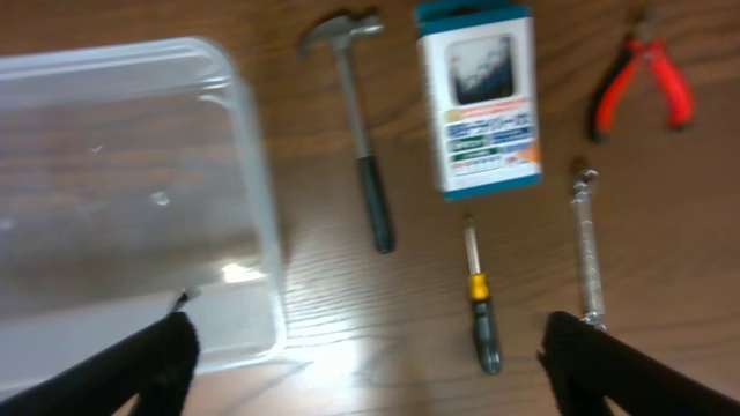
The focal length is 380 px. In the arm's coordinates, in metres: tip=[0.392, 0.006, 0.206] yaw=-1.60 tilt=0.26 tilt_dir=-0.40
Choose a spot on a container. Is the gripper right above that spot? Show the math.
Container: pixel (137, 212)
Going straight down, the gripper lands at: (342, 199)
Gap right in the picture ≈ -0.163 m
Gap up in the picture ≈ -0.009 m
Picture right, in the arm's axes = (cos(yaw), sin(yaw)) = (cos(-1.60), sin(-1.60)) = (-0.029, -1.000)
Picture up, in the arm's axes = (-sin(yaw), cos(yaw)) = (1.000, -0.029)
Move = gap right · picture right + gap up · picture up = -0.163 · (-0.029, -1.000) + (-0.009) · (1.000, -0.029) = (-0.004, 0.163) m
Target = tip + move = (0.392, 0.006) + (-0.004, 0.163) = (0.388, 0.169) m
Length of the move = √((-0.004)² + 0.163²) = 0.163 m
Lined up (within 0.02 m)? 0.163 ≥ 0.02, so no
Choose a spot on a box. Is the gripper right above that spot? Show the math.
Box: pixel (476, 34)
Going straight down, the gripper lands at: (342, 199)
Gap right in the picture ≈ 0.094 m
Gap up in the picture ≈ 0.123 m
Picture right, in the arm's axes = (cos(yaw), sin(yaw)) = (cos(-1.60), sin(-1.60)) = (-0.029, -1.000)
Picture up, in the arm's axes = (-sin(yaw), cos(yaw)) = (1.000, -0.029)
Move = gap right · picture right + gap up · picture up = 0.094 · (-0.029, -1.000) + 0.123 · (1.000, -0.029) = (0.120, -0.098) m
Target = tip + move = (0.392, 0.006) + (0.120, -0.098) = (0.512, -0.092) m
Length of the move = √(0.120² + (-0.098)²) = 0.155 m
Lined up (within 0.02 m)? 0.155 ≥ 0.02, so no
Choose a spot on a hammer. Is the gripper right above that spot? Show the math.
Hammer: pixel (338, 29)
Going straight down, the gripper lands at: (342, 199)
Gap right in the picture ≈ -0.003 m
Gap up in the picture ≈ 0.125 m
Picture right, in the arm's axes = (cos(yaw), sin(yaw)) = (cos(-1.60), sin(-1.60)) = (-0.029, -1.000)
Picture up, in the arm's axes = (-sin(yaw), cos(yaw)) = (1.000, -0.029)
Move = gap right · picture right + gap up · picture up = -0.003 · (-0.029, -1.000) + 0.125 · (1.000, -0.029) = (0.125, -0.001) m
Target = tip + move = (0.392, 0.006) + (0.125, -0.001) = (0.517, 0.005) m
Length of the move = √(0.125² + (-0.001)²) = 0.125 m
Lined up (within 0.02 m)? 0.125 ≥ 0.02, so no
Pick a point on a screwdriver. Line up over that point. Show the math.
Screwdriver: pixel (483, 321)
Going straight down, the gripper lands at: (342, 199)
Gap right in the picture ≈ 0.122 m
Gap up in the picture ≈ -0.107 m
Picture right, in the arm's axes = (cos(yaw), sin(yaw)) = (cos(-1.60), sin(-1.60)) = (-0.029, -1.000)
Picture up, in the arm's axes = (-sin(yaw), cos(yaw)) = (1.000, -0.029)
Move = gap right · picture right + gap up · picture up = 0.122 · (-0.029, -1.000) + (-0.107) · (1.000, -0.029) = (-0.111, -0.119) m
Target = tip + move = (0.392, 0.006) + (-0.111, -0.119) = (0.281, -0.113) m
Length of the move = √((-0.111)² + (-0.119)²) = 0.163 m
Already lined up (within 0.02 m)? 0.163 ≥ 0.02, so no
